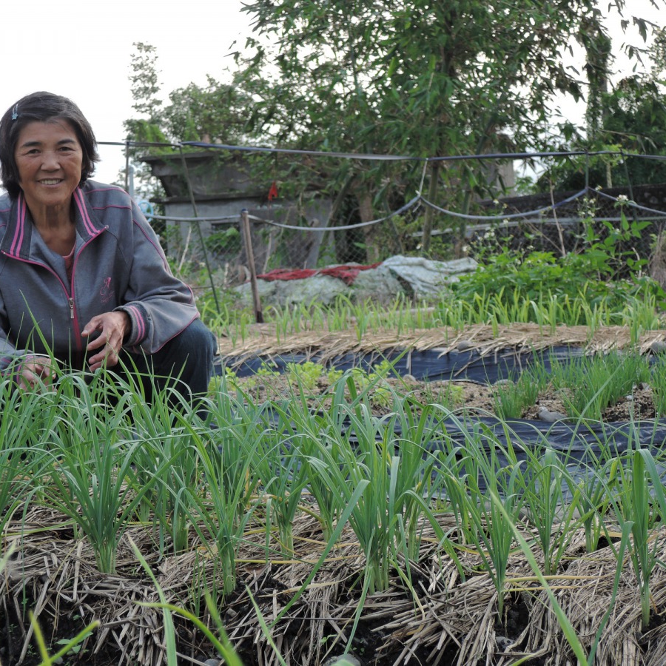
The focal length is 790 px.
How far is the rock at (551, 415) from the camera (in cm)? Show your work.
Opposite edges: (539, 408), (566, 418)
Real size ~ 10.1 cm
Size in the image = sqrt((566 - 539)**2 + (418 - 408)**2) = 29 px
Depth = focal length * real size / size in the image = 790 * 10.1 / 29 = 275.1 cm
